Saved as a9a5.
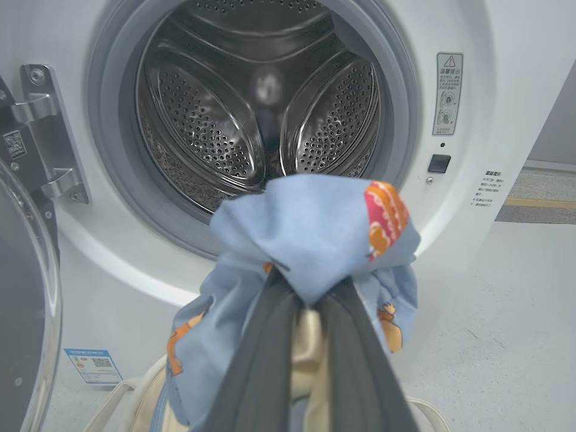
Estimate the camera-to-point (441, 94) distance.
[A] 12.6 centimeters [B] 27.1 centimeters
[B] 27.1 centimeters

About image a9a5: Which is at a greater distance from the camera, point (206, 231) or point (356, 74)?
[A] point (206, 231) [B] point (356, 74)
[B] point (356, 74)

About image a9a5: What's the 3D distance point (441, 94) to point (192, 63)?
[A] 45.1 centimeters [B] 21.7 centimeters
[A] 45.1 centimeters

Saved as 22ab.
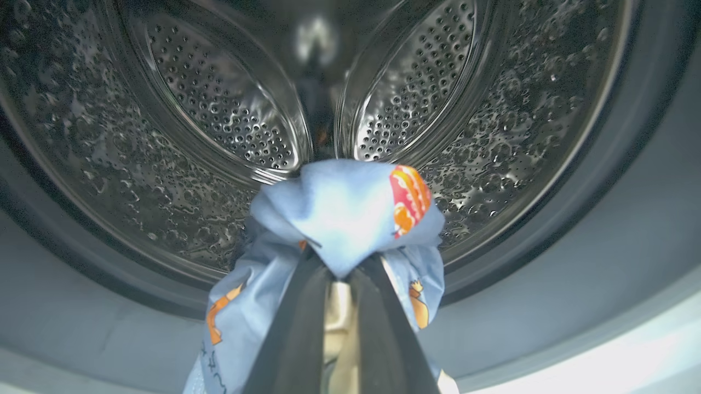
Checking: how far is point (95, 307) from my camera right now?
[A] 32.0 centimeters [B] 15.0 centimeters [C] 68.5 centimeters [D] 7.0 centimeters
[B] 15.0 centimeters

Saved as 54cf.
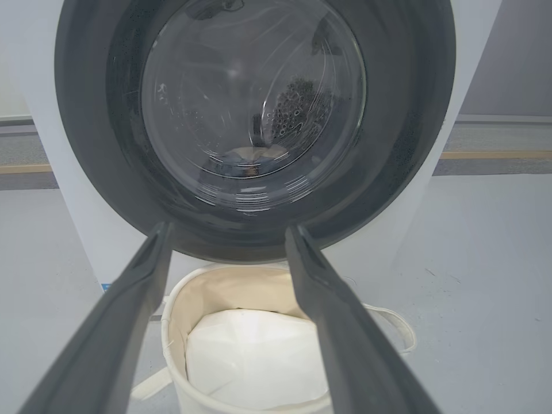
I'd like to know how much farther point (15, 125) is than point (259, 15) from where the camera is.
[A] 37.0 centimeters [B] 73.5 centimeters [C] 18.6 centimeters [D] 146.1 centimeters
[B] 73.5 centimeters

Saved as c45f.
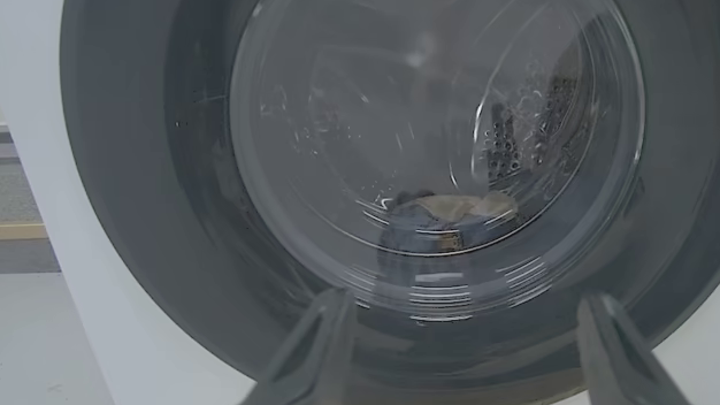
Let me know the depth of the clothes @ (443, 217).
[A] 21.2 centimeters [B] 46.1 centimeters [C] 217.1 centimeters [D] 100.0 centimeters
[B] 46.1 centimeters

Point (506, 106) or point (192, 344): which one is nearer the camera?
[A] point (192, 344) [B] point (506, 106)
[B] point (506, 106)

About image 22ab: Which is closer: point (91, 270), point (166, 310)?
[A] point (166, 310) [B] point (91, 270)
[B] point (91, 270)

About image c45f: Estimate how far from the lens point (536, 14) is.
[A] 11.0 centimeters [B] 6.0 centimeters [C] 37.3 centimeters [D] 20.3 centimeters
[C] 37.3 centimeters

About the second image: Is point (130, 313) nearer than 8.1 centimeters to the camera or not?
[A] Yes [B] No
[B] No

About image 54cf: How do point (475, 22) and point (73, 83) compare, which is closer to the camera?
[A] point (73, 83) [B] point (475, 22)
[A] point (73, 83)

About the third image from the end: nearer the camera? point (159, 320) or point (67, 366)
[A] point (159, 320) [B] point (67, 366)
[B] point (67, 366)

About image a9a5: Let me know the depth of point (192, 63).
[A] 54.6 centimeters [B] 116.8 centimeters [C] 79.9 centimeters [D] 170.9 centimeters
[A] 54.6 centimeters

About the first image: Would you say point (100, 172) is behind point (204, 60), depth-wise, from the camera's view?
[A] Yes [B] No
[B] No

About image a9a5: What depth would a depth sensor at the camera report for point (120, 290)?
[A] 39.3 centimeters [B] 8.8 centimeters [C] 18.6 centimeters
[A] 39.3 centimeters

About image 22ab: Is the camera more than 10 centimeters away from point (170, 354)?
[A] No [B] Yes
[B] Yes

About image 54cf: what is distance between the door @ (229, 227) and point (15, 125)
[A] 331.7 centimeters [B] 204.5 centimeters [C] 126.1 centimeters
[C] 126.1 centimeters

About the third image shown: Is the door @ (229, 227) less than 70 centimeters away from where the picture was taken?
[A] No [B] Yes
[B] Yes

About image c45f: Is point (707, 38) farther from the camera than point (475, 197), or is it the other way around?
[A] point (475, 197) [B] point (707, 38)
[A] point (475, 197)

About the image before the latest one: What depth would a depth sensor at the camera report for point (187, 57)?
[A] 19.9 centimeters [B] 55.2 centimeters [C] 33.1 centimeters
[C] 33.1 centimeters

